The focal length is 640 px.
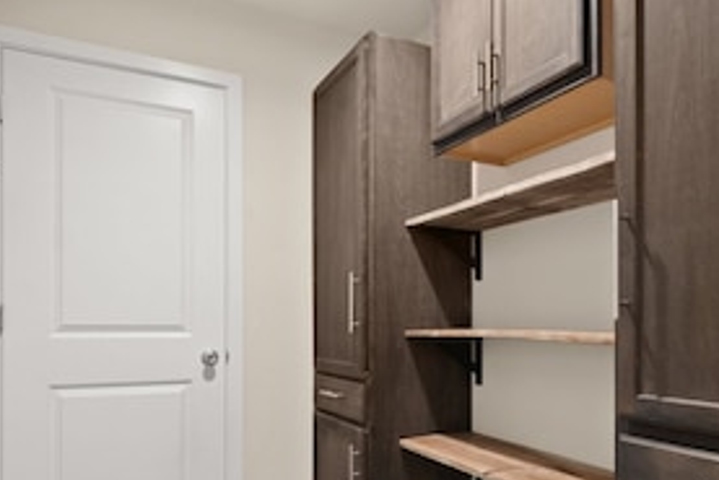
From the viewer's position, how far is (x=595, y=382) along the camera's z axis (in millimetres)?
1859

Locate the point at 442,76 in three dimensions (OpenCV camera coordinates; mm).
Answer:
(280, -492, 2090)

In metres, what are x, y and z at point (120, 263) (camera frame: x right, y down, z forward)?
(-0.91, 0.12, 2.68)

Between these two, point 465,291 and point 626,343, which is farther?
point 465,291

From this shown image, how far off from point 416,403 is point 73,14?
199 centimetres

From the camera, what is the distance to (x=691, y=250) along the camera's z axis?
101 centimetres

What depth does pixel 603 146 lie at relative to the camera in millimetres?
1937

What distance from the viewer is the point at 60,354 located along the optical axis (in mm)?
2548

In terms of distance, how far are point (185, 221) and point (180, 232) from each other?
5 centimetres

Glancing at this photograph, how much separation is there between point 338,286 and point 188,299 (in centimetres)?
63

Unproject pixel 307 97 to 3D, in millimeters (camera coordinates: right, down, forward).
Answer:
(-203, -614, 3095)

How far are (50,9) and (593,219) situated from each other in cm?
217

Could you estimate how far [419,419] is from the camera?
2408 mm

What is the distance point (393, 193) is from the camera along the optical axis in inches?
98.0

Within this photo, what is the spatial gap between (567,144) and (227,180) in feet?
4.79

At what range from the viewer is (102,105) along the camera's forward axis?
274cm

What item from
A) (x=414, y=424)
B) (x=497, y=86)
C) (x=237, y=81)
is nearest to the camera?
(x=497, y=86)

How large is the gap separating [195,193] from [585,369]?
1743mm

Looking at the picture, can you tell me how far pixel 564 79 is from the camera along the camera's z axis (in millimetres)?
1565

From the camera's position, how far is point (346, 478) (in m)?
2.46

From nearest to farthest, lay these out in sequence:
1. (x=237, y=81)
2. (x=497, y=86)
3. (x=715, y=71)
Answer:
1. (x=715, y=71)
2. (x=497, y=86)
3. (x=237, y=81)

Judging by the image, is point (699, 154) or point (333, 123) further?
point (333, 123)

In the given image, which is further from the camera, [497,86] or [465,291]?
[465,291]
